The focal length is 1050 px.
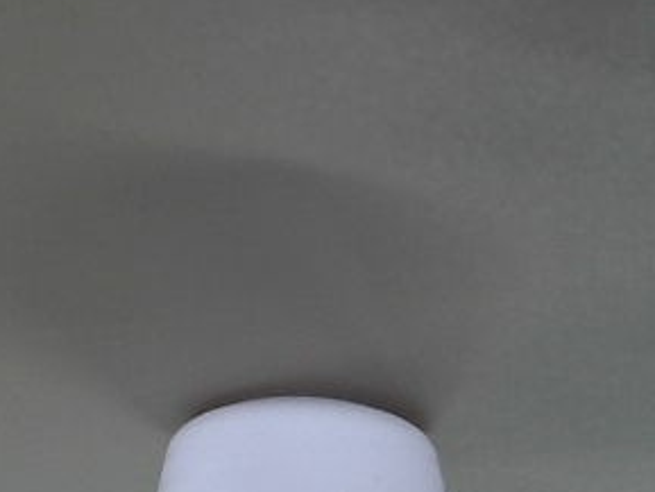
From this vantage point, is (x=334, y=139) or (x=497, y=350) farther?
(x=497, y=350)

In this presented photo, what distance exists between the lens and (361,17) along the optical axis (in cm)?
11.2

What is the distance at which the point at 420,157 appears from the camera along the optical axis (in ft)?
0.44

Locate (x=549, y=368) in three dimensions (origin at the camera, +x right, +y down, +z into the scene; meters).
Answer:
(0.040, 0.022, 0.197)

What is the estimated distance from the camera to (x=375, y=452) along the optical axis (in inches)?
7.87

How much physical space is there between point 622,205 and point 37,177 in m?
0.08

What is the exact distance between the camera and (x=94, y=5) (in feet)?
0.36

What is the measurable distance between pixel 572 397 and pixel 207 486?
0.237 ft

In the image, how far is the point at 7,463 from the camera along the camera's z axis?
0.25 m

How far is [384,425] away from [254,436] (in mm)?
26

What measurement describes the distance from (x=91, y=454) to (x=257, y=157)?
13.2 centimetres

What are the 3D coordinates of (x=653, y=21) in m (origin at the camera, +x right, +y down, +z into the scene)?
(0.034, -0.023, 0.114)

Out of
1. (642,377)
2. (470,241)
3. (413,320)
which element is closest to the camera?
(470,241)

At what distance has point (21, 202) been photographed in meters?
0.14

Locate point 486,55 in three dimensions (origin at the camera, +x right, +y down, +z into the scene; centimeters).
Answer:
(1.7, -2.1, 11.8)

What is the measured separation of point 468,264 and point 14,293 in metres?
0.07

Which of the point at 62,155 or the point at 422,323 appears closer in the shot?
the point at 62,155

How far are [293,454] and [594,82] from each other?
0.10 meters

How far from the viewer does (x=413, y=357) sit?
192mm

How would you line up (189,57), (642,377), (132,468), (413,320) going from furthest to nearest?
(132,468) → (642,377) → (413,320) → (189,57)

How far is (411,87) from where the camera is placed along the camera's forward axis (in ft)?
0.40

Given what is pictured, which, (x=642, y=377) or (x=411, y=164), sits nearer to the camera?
(x=411, y=164)

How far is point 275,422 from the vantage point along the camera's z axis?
20.0 centimetres
